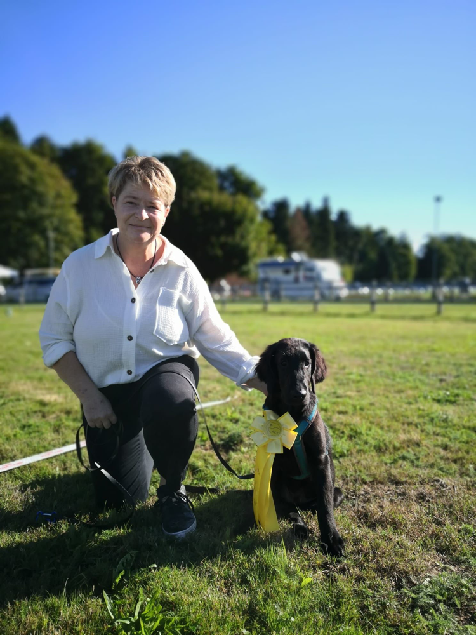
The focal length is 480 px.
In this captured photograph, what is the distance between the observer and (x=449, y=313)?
18.9 meters

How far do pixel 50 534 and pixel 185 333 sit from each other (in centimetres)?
126

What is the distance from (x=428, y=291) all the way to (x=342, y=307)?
25669mm

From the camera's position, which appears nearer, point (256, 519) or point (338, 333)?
point (256, 519)

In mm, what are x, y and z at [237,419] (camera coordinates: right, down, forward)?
(-3, 916, 4355)

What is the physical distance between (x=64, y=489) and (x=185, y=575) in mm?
1257

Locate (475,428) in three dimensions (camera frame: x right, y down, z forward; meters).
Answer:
(1.98, 0.93, 4.05)

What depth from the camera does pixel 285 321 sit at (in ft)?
48.6

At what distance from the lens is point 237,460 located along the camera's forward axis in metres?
3.47

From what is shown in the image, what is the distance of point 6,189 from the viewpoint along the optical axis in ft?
130

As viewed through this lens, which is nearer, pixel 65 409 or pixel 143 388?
pixel 143 388

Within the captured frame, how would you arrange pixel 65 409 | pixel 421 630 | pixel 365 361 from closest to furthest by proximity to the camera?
pixel 421 630
pixel 65 409
pixel 365 361

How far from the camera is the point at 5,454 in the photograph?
3.63 metres

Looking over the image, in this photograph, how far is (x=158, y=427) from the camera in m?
2.46

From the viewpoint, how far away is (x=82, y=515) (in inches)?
106

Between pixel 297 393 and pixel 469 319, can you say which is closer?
pixel 297 393

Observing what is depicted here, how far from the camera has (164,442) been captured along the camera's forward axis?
248 cm

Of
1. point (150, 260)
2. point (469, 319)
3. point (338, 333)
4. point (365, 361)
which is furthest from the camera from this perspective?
point (469, 319)

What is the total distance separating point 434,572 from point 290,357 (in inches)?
45.8

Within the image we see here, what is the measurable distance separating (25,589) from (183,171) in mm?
43920

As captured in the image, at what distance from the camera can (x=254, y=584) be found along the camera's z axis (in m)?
2.00

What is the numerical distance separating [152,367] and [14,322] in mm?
14108

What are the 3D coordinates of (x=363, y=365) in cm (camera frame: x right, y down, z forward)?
(182, 69, 699)
